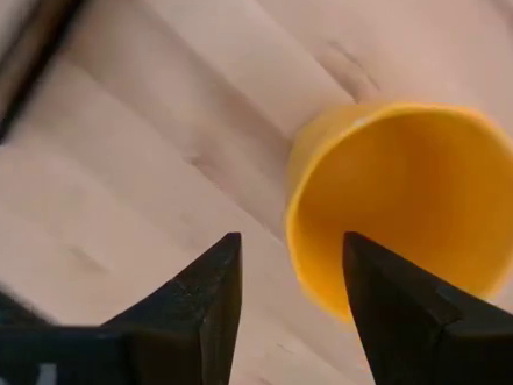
The gripper's remaining advance to be level with the orange-yellow mug is 10 cm.
The orange-yellow mug is positioned to the gripper's right.
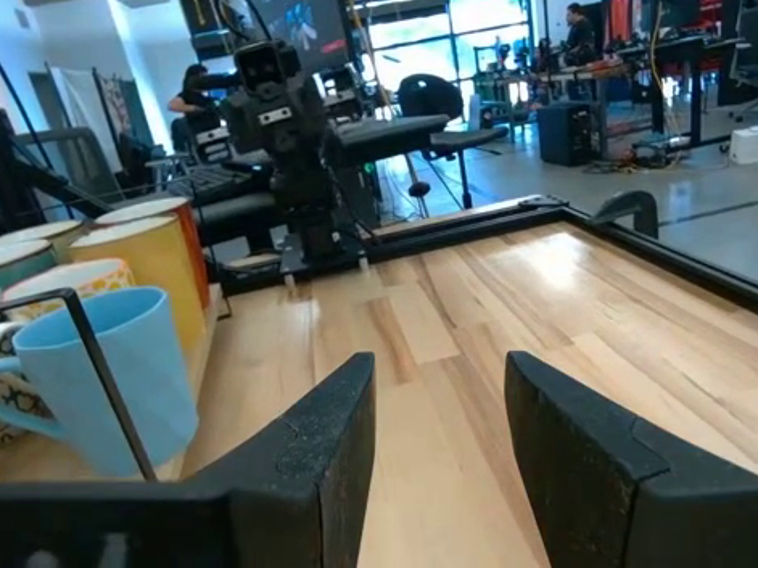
The gripper's remaining advance to be level with the blue mug at <160, 393> is 17 cm.
The blue mug at <160, 393> is positioned to the gripper's left.
